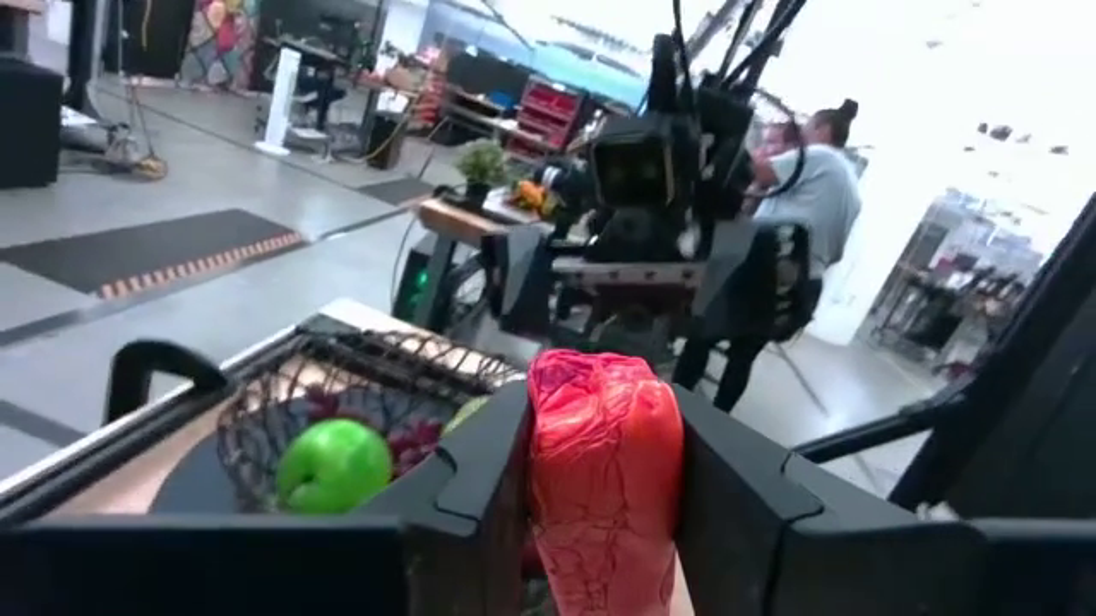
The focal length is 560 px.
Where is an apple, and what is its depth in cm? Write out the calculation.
Position in the image: (333, 476)
Edges: (278, 467), (391, 467)
Size in pixels = 391 - 278 = 113 px
Physical size: about 7.9 cm
Depth = focal length * physical size / size in pixels = 560 * 7.9 / 113 = 39.2 cm
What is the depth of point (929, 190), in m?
4.702
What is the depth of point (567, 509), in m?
0.086
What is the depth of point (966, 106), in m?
4.462
